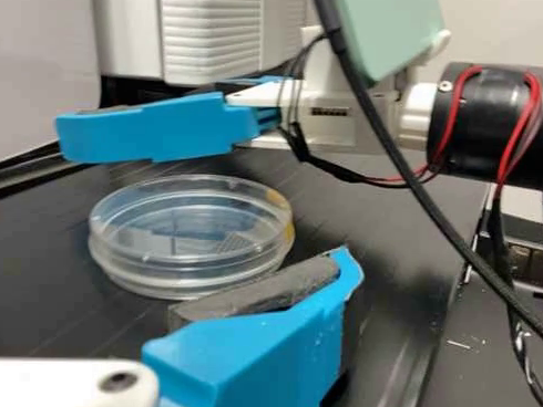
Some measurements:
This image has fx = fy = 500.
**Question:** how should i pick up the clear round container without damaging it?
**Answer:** grip it gently by its sides and keep it level, since the thin clear plastic or glass could crack or slip.

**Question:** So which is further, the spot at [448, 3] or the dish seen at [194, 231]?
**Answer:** the spot at [448, 3]

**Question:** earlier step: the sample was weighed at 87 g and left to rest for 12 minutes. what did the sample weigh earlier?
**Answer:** 87 g

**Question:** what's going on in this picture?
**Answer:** a gripper with blue jaws is open around a clear, round, shallow dish on a dark surface, with a robot arm's wires and black and white parts around it.

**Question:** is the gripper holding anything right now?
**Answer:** no, its blue jaws are open and nothing is gripped between them.

